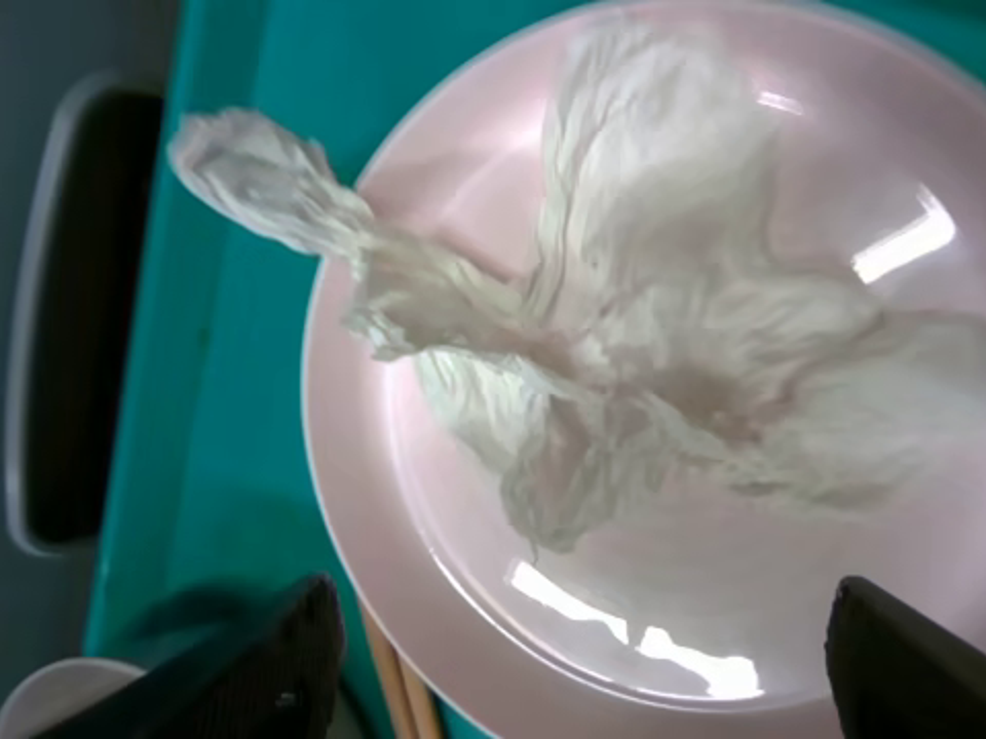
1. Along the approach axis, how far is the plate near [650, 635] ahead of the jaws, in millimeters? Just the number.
59
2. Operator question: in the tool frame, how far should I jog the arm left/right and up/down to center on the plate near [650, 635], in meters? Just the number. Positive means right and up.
0.018, -0.066
